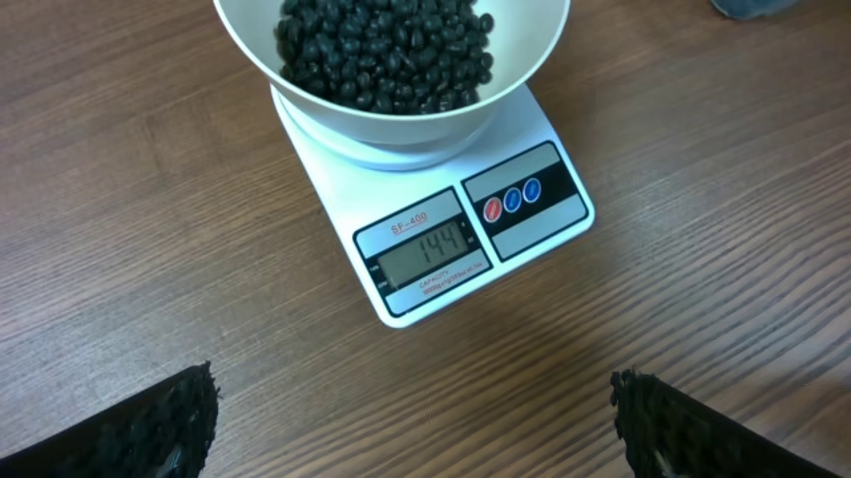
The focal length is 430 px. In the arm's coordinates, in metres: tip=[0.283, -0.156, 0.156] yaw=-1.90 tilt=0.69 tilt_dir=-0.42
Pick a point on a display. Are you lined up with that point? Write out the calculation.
Display: pixel (439, 246)
Spot straight below the gripper: (402, 361)
Gap right in the picture ≈ 0.019 m
Gap up in the picture ≈ 0.067 m
Picture right, in the arm's axes = (cos(yaw), sin(yaw)) = (cos(-1.90), sin(-1.90)) = (-0.323, -0.946)
Picture up, in the arm's axes = (-sin(yaw), cos(yaw)) = (0.946, -0.323)
Move = gap right * picture right + gap up * picture up = 0.019 * (-0.323, -0.946) + 0.067 * (0.946, -0.323) = (0.057, -0.040) m
Goal = tip + move = (0.283, -0.156) + (0.057, -0.040) = (0.340, -0.196) m
Distance to move = sqrt(0.057^2 + (-0.040)^2) = 0.070 m
Lined up (within 0.02 m)? 0.070 >= 0.02, so no
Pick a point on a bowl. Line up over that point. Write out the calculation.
Bowl: pixel (524, 35)
Spot straight below the gripper: (402, 361)
Gap right in the picture ≈ 0.060 m
Gap up in the picture ≈ 0.175 m
Picture right, in the arm's axes = (cos(yaw), sin(yaw)) = (cos(-1.90), sin(-1.90)) = (-0.323, -0.946)
Picture up, in the arm's axes = (-sin(yaw), cos(yaw)) = (0.946, -0.323)
Move = gap right * picture right + gap up * picture up = 0.060 * (-0.323, -0.946) + 0.175 * (0.946, -0.323) = (0.146, -0.113) m
Goal = tip + move = (0.283, -0.156) + (0.146, -0.113) = (0.429, -0.269) m
Distance to move = sqrt(0.146^2 + (-0.113)^2) = 0.185 m
Already lined up (within 0.02 m)? 0.185 >= 0.02, so no
